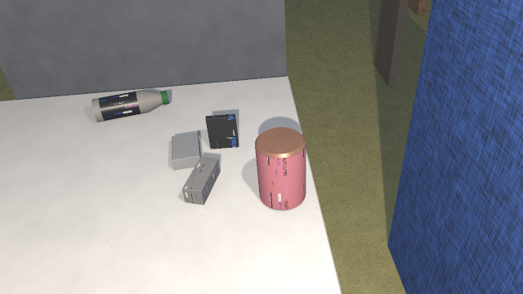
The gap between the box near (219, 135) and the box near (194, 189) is 6.0 cm.
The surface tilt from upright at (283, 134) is 90°.
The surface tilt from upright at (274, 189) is 0°.
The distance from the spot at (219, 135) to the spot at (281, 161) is 21.5 cm.
